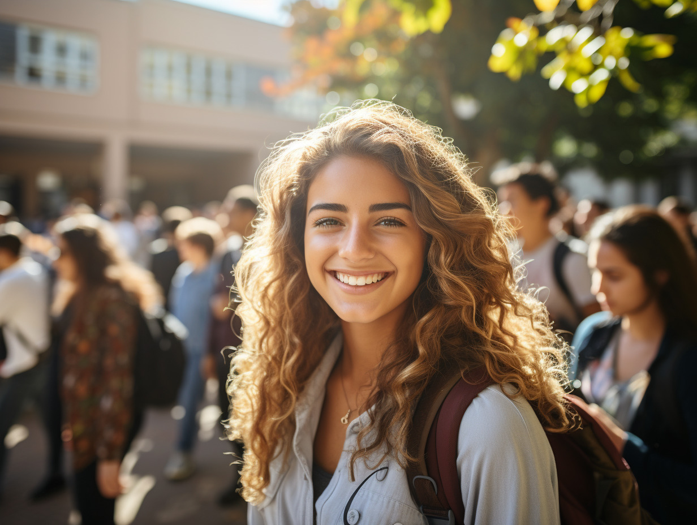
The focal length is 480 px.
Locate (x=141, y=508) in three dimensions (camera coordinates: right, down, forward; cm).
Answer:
(-163, 194, 377)

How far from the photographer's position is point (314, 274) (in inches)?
62.9

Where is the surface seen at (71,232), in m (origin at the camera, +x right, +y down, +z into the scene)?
(-1.84, -0.20, 3.16)

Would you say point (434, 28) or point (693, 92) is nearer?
point (434, 28)

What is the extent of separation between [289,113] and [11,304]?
17962 millimetres

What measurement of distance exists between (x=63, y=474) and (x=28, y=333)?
4.31 ft

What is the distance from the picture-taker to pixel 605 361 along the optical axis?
227 cm

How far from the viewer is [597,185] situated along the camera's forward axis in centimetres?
2138

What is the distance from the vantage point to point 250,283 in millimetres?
1963

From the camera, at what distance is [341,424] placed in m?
1.64

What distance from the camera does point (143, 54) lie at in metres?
17.2

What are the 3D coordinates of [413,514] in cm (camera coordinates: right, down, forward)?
(17, 66, 125)

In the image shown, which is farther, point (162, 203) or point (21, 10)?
point (162, 203)

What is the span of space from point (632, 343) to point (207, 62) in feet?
63.9

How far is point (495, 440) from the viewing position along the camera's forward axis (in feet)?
3.77

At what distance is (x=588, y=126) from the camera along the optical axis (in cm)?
744

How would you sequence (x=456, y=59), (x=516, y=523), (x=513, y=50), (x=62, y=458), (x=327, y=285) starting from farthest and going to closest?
(x=456, y=59) > (x=62, y=458) > (x=513, y=50) > (x=327, y=285) > (x=516, y=523)

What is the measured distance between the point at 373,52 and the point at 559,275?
4.51 meters

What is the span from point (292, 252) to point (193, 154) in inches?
858

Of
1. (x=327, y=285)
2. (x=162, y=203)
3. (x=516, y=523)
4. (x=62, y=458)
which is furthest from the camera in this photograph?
(x=162, y=203)

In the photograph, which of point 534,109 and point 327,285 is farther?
point 534,109

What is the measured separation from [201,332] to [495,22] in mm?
4366

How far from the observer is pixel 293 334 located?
181cm
